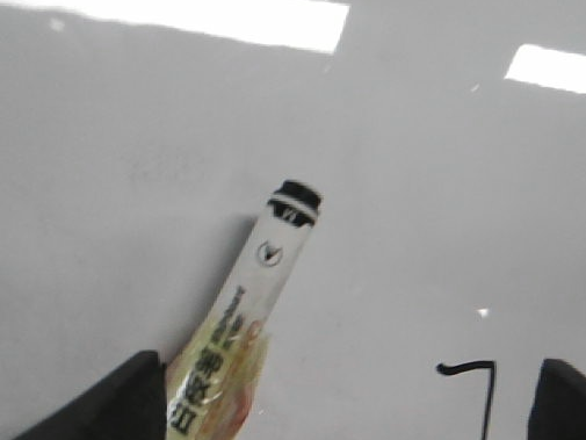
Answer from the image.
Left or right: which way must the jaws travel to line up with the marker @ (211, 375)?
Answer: left
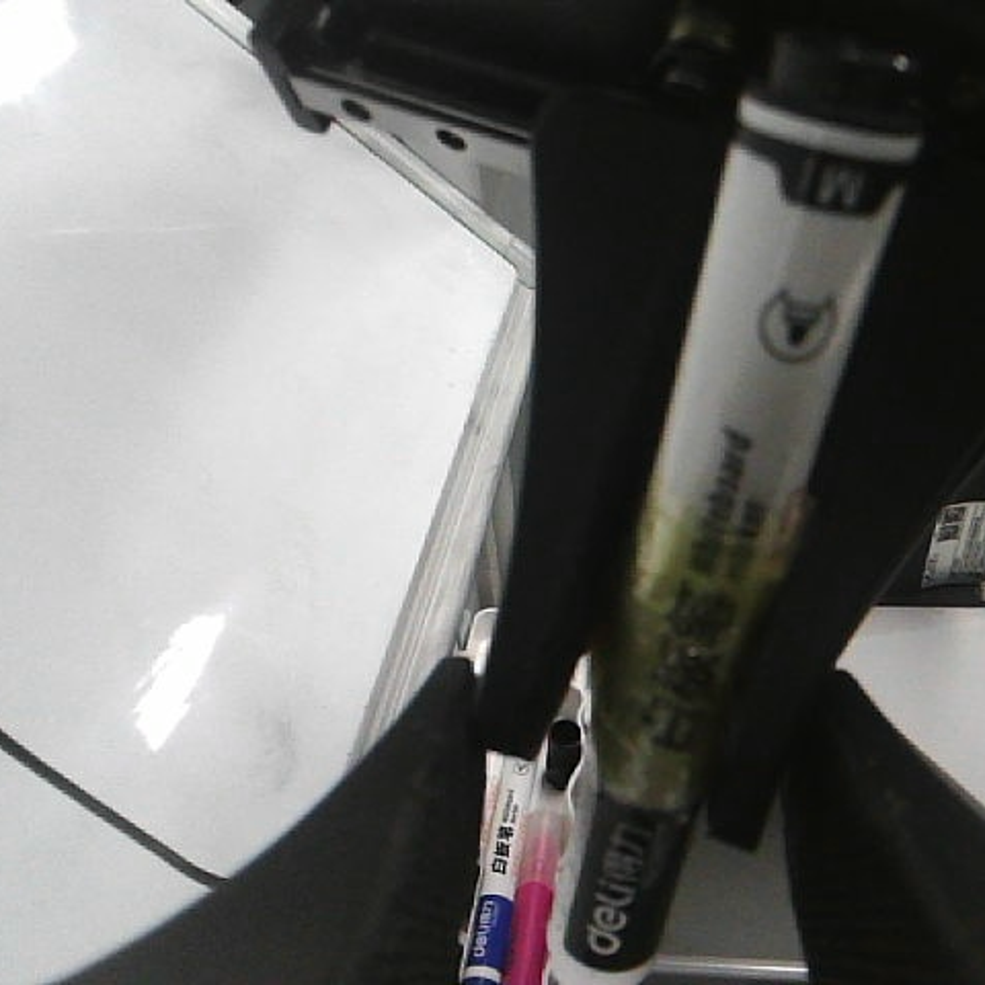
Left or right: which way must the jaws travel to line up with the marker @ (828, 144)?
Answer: right
